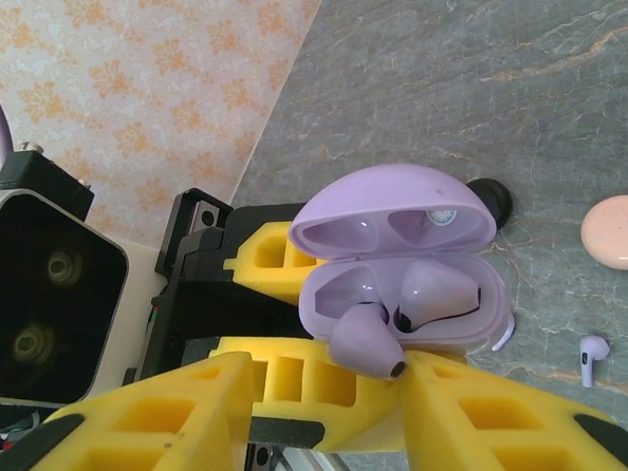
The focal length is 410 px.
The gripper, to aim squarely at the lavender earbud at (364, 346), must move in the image up.
